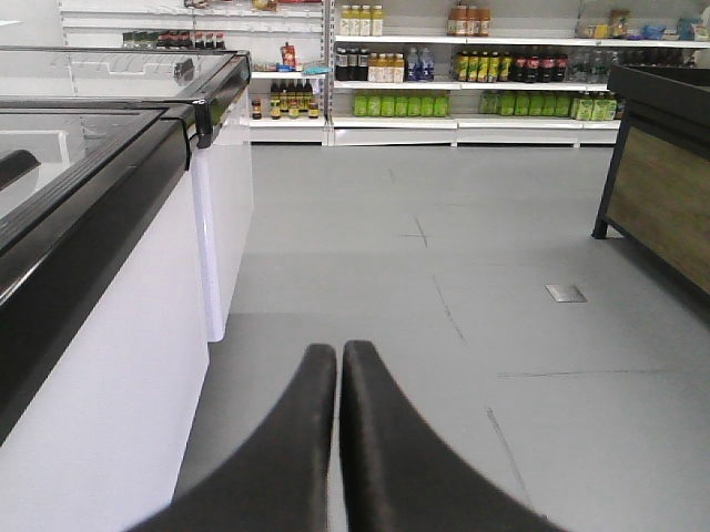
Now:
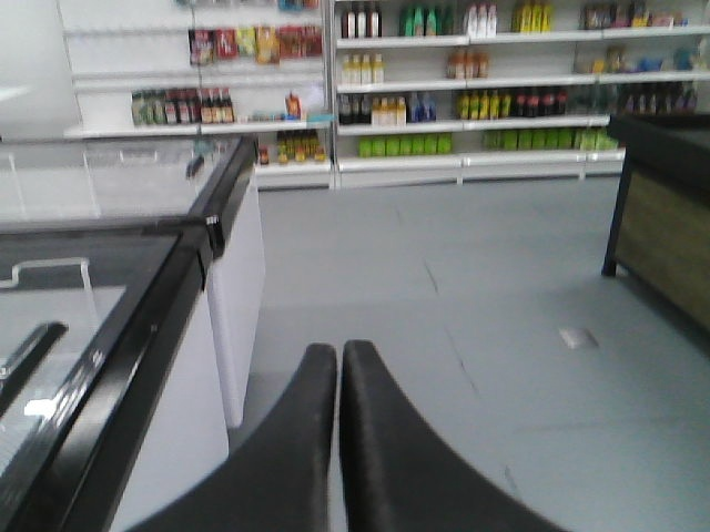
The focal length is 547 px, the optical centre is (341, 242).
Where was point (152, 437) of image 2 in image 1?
[126, 283]
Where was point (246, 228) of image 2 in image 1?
[236, 143]
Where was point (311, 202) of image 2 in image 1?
[302, 155]
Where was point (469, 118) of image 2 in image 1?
[468, 78]
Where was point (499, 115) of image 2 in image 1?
[498, 78]
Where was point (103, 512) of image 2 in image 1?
[66, 310]
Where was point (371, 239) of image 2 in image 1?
[361, 192]
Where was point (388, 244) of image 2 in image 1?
[379, 197]
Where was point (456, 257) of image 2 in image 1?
[447, 212]
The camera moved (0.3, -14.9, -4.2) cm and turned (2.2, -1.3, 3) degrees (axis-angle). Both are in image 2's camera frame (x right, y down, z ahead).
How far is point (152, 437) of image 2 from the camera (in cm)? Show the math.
In image 1: (126, 283)
Lens distortion: small
Without the rotation = (126, 283) rotated by (-2.2, 1.3, -3) degrees = (142, 315)
Parallax in y = 315 - 437 = -122 px
Pixels from centre = 315 - 242 = 73 px
Depth = (focal length * move down - pixels from centre * move ahead) / parallax = (547 * (-14.9) - 73 * (-4.2)) / (-122) = (-8150.3 - (-306.6)) / (-122) = -7843.7 / (-122) = 64.3 cm
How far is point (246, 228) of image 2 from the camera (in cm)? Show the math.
In image 1: (236, 143)
Lens distortion: small
Without the rotation = (236, 143) rotated by (-2.2, 1.3, -3) degrees = (245, 170)
Parallax in y = 170 - 228 = -58 px
Pixels from centre = 170 - 242 = -72 px
Depth = (focal length * move down - pixels from centre * move ahead) / parallax = (547 * (-14.9) - (-72) * (-4.2)) / (-58) = (-8150.3 - 302.4) / (-58) = -8452.7 / (-58) = 145.7 cm
